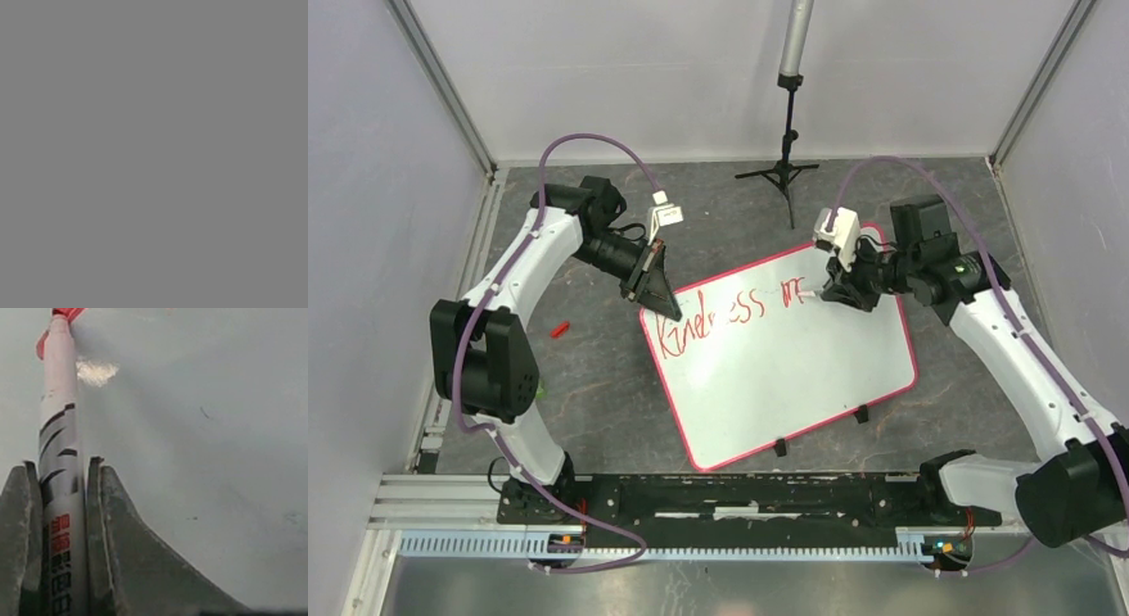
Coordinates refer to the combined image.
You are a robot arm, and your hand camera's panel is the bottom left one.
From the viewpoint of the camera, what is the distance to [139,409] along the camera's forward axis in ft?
0.608

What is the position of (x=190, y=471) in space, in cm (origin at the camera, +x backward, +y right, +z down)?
(-19.1, 0.9, 0.2)

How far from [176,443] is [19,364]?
0.049 metres

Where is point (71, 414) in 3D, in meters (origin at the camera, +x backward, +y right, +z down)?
(-0.148, -0.018, -0.010)

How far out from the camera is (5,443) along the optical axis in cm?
20.5

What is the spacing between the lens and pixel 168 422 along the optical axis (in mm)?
185

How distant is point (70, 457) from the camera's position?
5.41 inches

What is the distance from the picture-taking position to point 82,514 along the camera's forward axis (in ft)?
0.364

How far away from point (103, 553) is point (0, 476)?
12.5 centimetres

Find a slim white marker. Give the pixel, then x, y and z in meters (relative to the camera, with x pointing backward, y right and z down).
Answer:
(57, 419), at (-0.146, -0.021, -0.009)

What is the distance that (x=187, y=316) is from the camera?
169mm

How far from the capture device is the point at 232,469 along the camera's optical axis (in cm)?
18.7

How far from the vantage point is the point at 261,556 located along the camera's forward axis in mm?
198
